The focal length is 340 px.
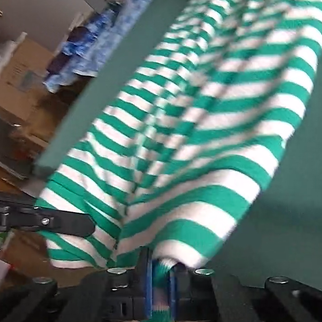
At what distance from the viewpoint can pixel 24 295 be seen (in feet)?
0.258

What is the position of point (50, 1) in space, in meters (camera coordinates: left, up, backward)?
(0.512, 0.751, -1.422)

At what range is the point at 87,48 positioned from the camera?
100.1 centimetres

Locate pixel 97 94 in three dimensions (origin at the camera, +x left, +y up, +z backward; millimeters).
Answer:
(104, 110, -547)

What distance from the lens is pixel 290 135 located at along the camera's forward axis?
0.588ft

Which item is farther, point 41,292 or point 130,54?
point 130,54

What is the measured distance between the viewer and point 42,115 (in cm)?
149.2

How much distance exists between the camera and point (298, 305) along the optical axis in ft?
0.229

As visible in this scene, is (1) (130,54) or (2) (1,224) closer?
(2) (1,224)

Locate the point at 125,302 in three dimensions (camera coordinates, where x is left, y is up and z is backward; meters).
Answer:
(0.010, -0.039, -0.088)

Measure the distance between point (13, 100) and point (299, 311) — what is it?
1565 mm

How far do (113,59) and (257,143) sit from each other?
50.8cm

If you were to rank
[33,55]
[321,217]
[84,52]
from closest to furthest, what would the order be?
[321,217]
[84,52]
[33,55]

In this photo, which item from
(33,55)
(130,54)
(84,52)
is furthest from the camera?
(33,55)

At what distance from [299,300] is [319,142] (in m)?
0.108

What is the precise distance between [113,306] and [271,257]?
89mm

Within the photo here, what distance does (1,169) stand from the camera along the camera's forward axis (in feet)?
10.953

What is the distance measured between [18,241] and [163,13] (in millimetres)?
1904

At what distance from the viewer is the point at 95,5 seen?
1.015 meters

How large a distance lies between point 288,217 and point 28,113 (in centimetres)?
149.2

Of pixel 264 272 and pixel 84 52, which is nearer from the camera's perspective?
pixel 264 272

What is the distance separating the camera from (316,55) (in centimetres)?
18.9

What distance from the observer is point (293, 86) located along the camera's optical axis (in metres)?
0.173
